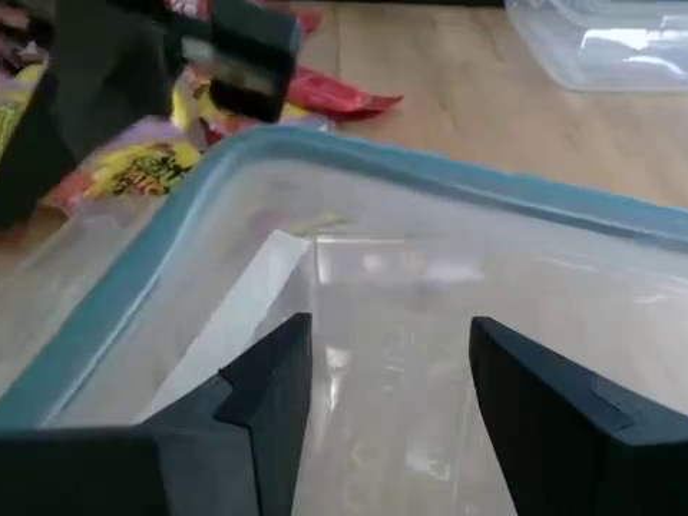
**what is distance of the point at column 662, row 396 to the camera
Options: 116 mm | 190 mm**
190 mm

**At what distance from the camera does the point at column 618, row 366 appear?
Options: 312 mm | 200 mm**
200 mm

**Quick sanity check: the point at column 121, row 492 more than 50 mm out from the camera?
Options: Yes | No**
No

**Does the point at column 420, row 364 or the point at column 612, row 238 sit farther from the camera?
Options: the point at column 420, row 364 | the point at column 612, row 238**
the point at column 612, row 238

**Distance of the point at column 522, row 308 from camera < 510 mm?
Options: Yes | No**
Yes

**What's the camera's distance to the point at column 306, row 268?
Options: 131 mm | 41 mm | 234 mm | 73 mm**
234 mm

